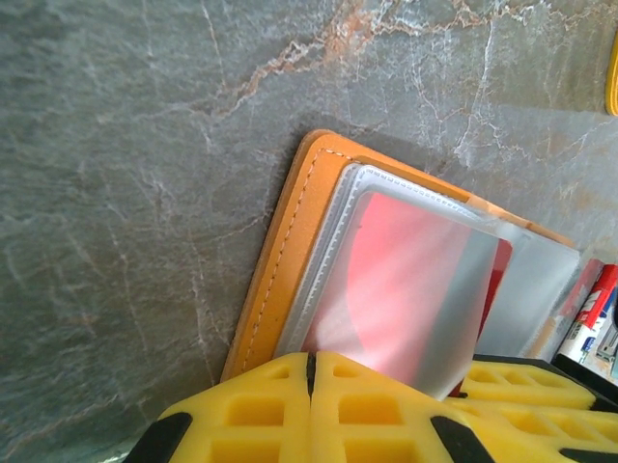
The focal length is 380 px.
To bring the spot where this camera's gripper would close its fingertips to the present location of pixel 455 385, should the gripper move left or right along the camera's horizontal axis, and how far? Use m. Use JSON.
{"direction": "right", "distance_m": 0.045}

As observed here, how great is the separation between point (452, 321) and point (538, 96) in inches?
4.03

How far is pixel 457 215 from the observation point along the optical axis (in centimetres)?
10.1

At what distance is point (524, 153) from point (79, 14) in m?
0.168

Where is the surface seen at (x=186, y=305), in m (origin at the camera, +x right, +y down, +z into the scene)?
(-0.023, 0.014, 0.075)

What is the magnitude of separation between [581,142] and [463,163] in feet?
0.434

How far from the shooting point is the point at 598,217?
0.301 meters

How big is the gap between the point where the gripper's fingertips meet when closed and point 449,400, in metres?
0.045

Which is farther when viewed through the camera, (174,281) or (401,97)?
(401,97)

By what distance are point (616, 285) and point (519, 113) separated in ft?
1.191

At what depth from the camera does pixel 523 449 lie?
0.280ft

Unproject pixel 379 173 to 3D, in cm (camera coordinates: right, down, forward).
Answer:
(1.7, -1.3, 8.4)

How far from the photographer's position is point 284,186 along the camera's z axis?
0.081m

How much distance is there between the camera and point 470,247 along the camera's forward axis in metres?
0.109

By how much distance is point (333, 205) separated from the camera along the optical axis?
82 mm

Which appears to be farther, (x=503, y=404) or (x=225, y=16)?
(x=503, y=404)

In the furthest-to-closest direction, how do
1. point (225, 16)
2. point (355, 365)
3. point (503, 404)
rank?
point (503, 404) > point (355, 365) > point (225, 16)

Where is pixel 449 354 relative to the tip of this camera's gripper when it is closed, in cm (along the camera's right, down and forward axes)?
(4.7, 0.6, 3.1)

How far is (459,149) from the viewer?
12.5 centimetres

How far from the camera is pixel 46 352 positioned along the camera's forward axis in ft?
0.198

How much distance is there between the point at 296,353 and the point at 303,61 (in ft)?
0.211

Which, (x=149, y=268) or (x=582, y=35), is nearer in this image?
(x=149, y=268)

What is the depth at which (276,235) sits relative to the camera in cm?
8.0

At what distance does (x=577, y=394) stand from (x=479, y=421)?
0.048 metres

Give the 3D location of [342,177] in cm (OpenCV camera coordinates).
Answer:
(0.8, -1.2, 8.1)

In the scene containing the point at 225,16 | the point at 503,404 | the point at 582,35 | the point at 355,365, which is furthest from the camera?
the point at 582,35

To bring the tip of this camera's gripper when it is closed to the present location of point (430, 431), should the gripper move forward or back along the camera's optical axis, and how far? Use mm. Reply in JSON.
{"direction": "back", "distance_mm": 35}
